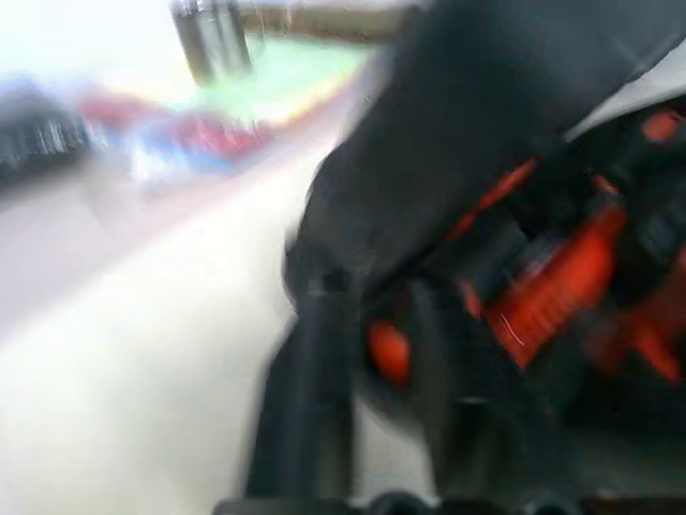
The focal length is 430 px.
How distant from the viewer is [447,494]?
70 millimetres

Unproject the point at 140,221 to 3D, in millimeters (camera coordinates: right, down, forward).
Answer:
(-139, -25, 289)

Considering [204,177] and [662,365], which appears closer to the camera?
[662,365]

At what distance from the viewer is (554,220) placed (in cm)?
16.4

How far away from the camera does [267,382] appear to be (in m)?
0.071

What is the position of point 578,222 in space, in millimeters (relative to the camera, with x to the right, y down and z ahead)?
(90, -14, 160)

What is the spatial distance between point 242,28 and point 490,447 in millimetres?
485

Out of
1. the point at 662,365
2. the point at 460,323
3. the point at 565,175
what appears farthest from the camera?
the point at 565,175

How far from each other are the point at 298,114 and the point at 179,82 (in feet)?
0.710

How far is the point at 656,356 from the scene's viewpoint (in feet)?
0.412

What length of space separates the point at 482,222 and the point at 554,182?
0.051 metres

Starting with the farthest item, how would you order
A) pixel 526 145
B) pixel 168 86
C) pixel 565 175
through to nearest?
1. pixel 168 86
2. pixel 565 175
3. pixel 526 145

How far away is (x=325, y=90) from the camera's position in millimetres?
410

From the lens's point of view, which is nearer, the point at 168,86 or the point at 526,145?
the point at 526,145

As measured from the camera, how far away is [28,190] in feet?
1.053

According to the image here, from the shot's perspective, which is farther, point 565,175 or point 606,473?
point 565,175

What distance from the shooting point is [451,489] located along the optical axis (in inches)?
2.67

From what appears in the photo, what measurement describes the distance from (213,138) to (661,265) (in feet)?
1.069

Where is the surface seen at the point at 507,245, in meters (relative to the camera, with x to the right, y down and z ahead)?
(0.058, -0.005, 0.149)

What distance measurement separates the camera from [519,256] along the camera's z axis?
0.489 ft

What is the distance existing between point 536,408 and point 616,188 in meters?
0.144

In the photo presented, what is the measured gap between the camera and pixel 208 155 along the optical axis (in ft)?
1.108
